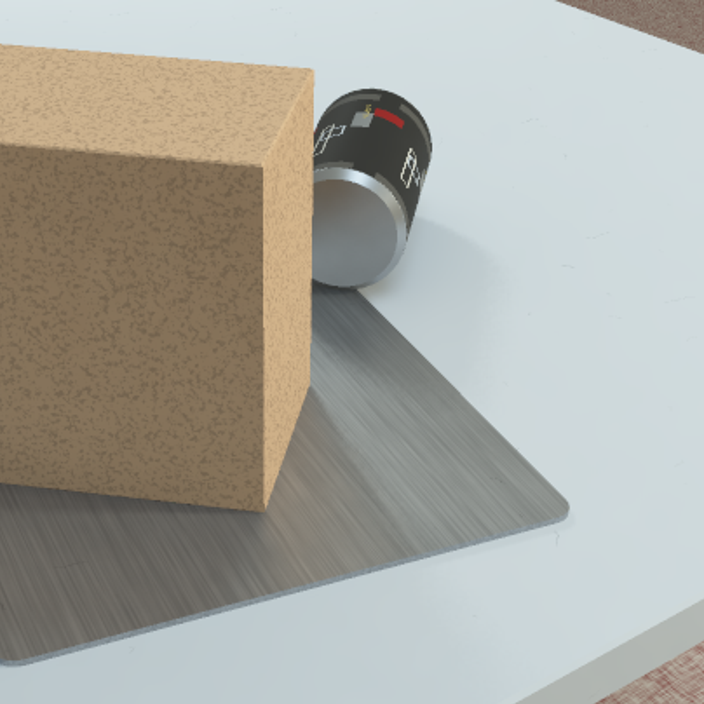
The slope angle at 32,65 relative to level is 0 deg.
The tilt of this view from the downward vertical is 60 deg.
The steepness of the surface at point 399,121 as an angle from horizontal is 33 deg.
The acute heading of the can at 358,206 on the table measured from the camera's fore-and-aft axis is 8 deg.
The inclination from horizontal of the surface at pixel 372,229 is 90 deg.
